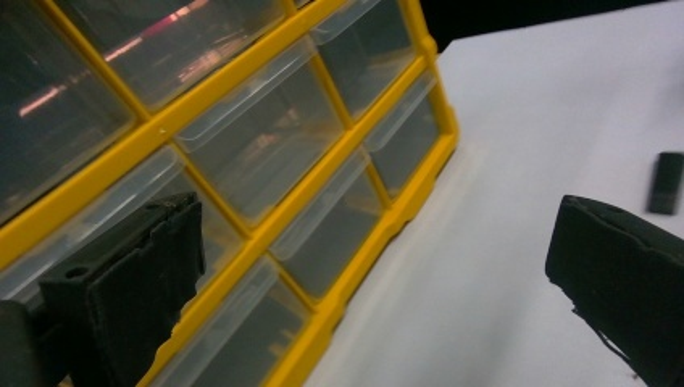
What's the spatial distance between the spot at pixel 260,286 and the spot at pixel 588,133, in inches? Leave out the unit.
13.3
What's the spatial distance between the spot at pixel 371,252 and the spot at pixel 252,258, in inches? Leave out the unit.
4.9
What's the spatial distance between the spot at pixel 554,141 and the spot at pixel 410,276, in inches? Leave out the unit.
8.1
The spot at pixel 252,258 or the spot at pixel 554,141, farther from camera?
spot at pixel 554,141
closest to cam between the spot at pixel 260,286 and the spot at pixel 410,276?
spot at pixel 260,286
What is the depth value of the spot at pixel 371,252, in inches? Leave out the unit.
12.6
